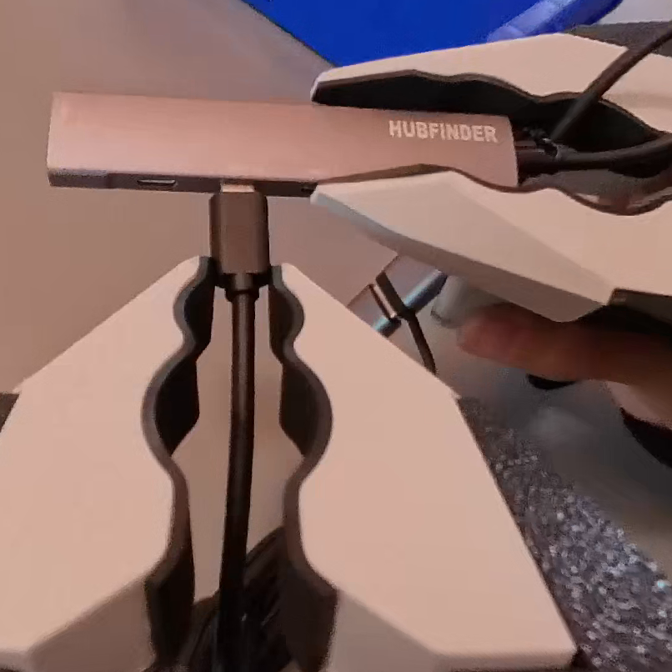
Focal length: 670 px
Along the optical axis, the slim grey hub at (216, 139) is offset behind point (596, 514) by 63mm.
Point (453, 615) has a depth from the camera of 70mm.
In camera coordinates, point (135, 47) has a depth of 351mm.
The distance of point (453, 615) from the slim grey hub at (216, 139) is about 112mm.
